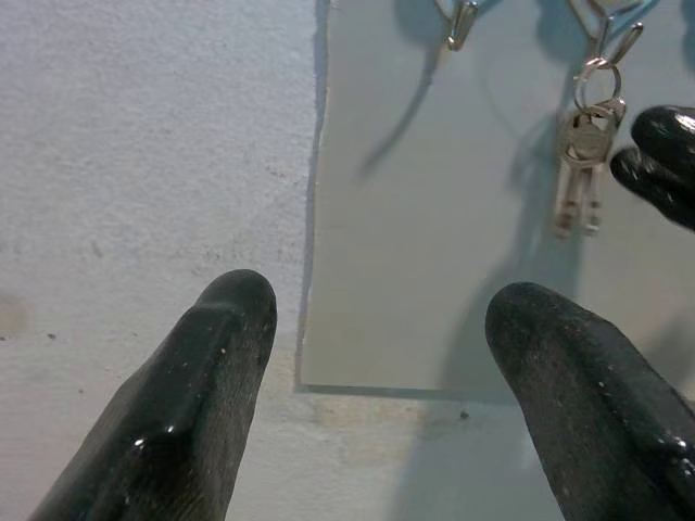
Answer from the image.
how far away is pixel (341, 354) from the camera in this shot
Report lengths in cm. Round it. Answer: 23 cm.
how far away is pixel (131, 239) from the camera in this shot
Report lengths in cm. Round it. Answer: 21 cm.
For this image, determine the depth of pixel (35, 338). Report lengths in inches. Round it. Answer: 9 in.
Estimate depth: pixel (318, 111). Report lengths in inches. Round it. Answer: 7 in.
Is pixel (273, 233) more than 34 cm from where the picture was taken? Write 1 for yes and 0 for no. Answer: 0
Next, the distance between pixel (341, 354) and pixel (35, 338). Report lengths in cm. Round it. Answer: 15 cm.
